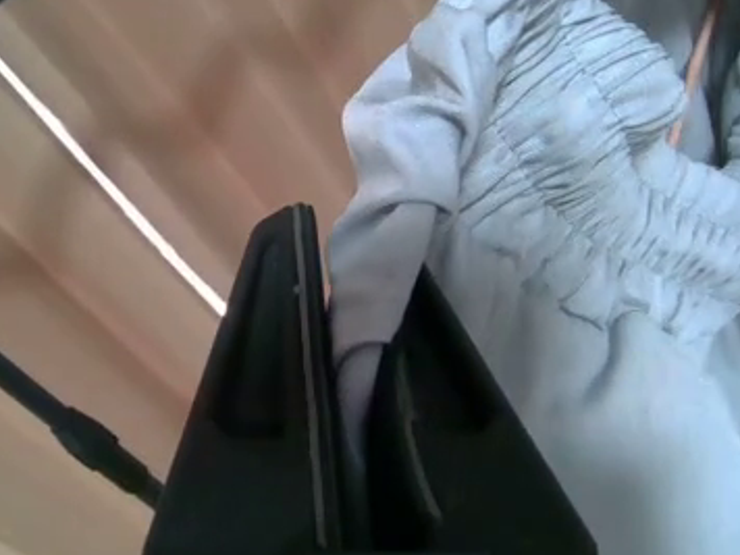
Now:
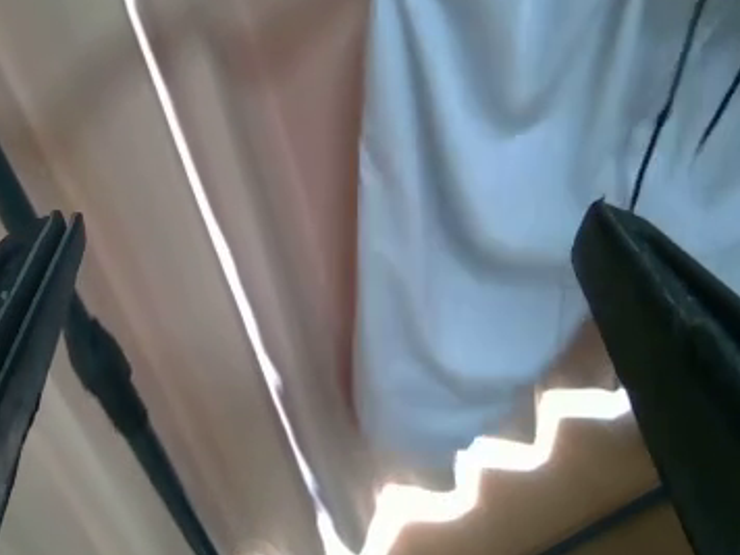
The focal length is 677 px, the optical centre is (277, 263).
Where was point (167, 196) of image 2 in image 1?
[145, 272]
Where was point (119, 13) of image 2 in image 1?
[47, 138]
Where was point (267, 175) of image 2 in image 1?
[228, 228]
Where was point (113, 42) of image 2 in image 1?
[52, 161]
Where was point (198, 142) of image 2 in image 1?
[153, 221]
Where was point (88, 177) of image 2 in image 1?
[75, 276]
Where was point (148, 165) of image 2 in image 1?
[119, 252]
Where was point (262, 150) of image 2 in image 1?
[216, 208]
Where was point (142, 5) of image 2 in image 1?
[63, 129]
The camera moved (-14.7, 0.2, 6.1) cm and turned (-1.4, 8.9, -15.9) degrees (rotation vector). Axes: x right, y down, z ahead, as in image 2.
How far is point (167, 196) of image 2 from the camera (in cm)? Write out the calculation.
In image 1: (145, 272)
Lens distortion: small
With the camera's turn undone = (145, 272) rotated by (1.4, -8.9, 15.9) degrees = (38, 203)
Parallax in x = 38 - 167 = -129 px
Pixels from centre = 38 - 277 = -239 px
Depth = (focal length * move right - pixels from centre * move ahead) / parallax = (677 * (-14.7) - (-239) * 6.1) / (-129) = (-9951.9 - (-1457.9)) / (-129) = -8494 / (-129) = 65.8 cm
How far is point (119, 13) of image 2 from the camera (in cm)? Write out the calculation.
In image 1: (47, 138)
Lens distortion: small
With the camera's turn undone = (47, 138) rotated by (1.4, -8.9, 15.9) degrees = (-28, 35)
Parallax in x = -28 - 119 = -147 px
Pixels from centre = -28 - 277 = -305 px
Depth = (focal length * move right - pixels from centre * move ahead) / parallax = (677 * (-14.7) - (-305) * 6.1) / (-147) = (-9951.9 - (-1860.5)) / (-147) = -8091.4 / (-147) = 55.0 cm
